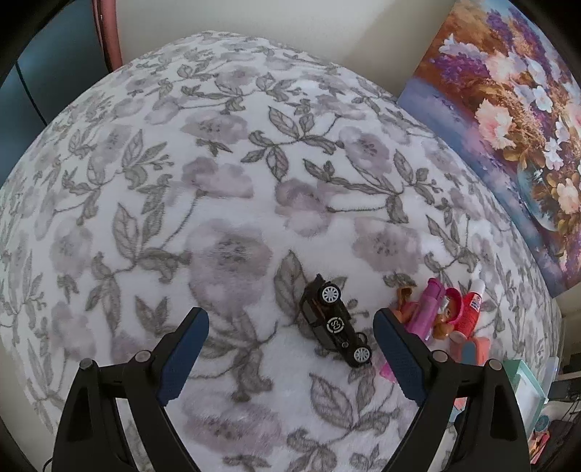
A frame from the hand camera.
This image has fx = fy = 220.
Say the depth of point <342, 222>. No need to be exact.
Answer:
Its depth is about 18 centimetres.
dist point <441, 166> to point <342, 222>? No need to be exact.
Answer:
About 20 centimetres apart.
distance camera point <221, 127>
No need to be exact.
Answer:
I'd say 20 centimetres.
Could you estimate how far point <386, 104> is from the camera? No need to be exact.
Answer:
It's about 27 centimetres away.
